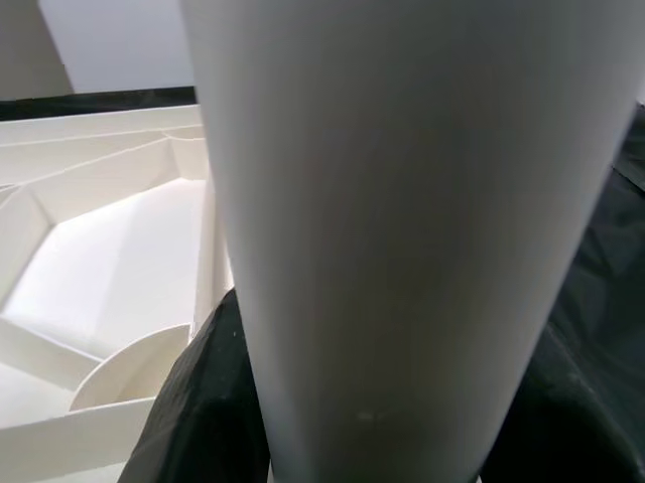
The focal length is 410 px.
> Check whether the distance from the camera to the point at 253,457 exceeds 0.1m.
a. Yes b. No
b. No
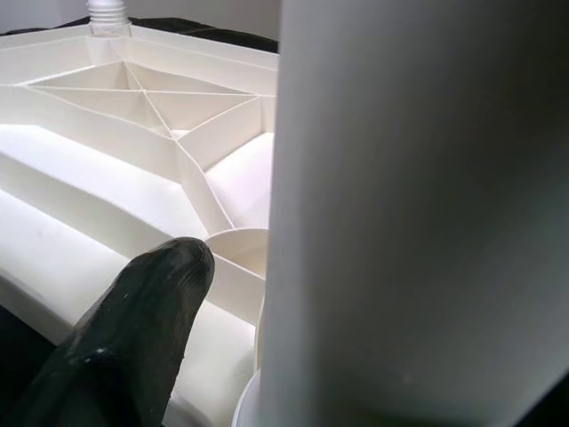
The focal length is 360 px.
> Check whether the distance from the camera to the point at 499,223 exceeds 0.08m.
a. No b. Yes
a. No
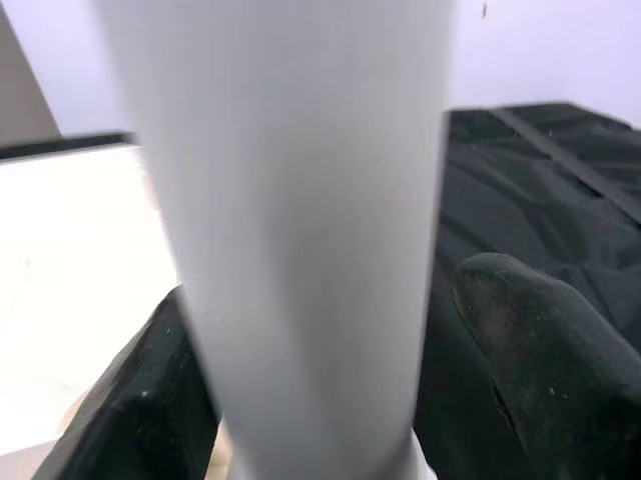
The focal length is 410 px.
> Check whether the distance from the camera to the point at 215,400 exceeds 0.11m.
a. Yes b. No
b. No
